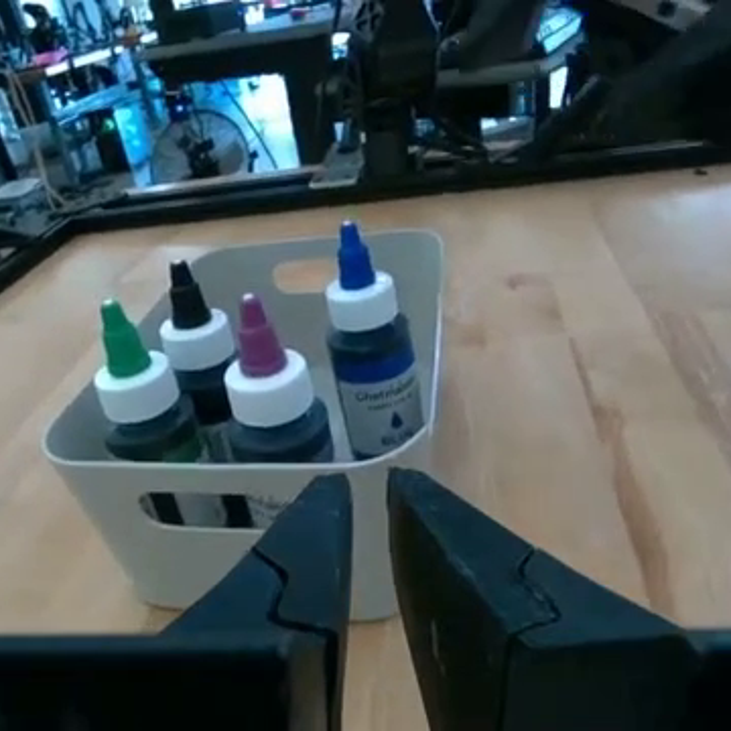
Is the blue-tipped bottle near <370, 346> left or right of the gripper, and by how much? right 1.7 cm
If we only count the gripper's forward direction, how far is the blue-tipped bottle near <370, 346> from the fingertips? approximately 15.4 cm
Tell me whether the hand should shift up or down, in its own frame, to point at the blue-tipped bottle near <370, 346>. down
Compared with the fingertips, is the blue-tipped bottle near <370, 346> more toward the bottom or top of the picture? top
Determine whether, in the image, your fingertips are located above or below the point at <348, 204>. below
